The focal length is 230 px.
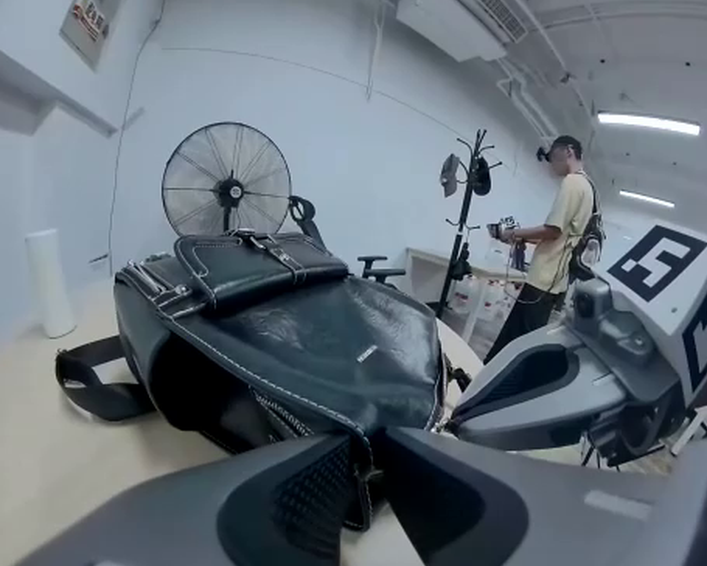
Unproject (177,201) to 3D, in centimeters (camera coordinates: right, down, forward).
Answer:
(-88.2, -43.8, 103.3)

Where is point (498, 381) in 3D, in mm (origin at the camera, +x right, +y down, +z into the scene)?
(100, 65, 135)

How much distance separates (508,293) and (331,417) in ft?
10.360

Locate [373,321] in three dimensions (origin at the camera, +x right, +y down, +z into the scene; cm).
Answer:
(1.9, 3.6, 21.8)

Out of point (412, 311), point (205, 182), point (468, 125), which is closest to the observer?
point (412, 311)

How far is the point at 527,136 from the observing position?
265.7cm

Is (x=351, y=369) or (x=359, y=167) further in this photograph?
(x=359, y=167)

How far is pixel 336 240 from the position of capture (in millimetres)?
1921

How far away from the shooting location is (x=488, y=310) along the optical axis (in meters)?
2.696

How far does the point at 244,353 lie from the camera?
0.417ft

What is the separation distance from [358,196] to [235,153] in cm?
101.6

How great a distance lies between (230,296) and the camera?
6.13 inches

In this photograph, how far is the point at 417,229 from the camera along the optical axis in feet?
7.500

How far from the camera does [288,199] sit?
4.668ft

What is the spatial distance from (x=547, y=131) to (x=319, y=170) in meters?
3.361

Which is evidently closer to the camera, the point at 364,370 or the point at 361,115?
the point at 364,370

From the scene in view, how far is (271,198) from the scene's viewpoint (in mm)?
1368

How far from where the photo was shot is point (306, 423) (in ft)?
0.330

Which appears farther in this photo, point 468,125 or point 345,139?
point 468,125

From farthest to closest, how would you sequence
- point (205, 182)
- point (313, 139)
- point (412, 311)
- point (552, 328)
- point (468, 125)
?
point (468, 125) > point (313, 139) > point (205, 182) > point (412, 311) > point (552, 328)

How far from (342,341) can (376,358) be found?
3.1 centimetres

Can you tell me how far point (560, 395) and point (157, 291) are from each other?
268mm

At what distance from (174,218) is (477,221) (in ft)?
9.525
